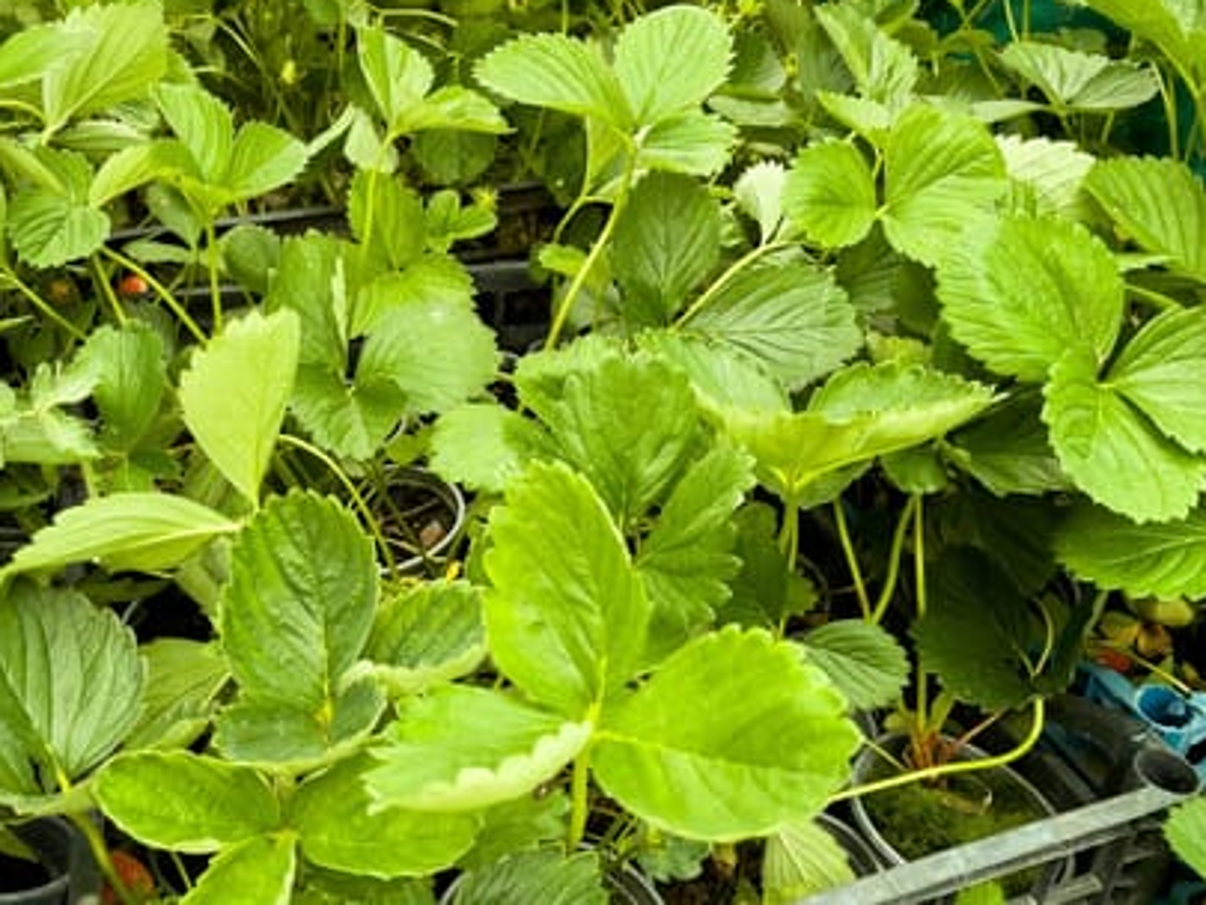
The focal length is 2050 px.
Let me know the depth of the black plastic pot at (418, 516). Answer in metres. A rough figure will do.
1.14 meters
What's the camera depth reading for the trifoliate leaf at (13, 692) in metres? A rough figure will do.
0.79 meters
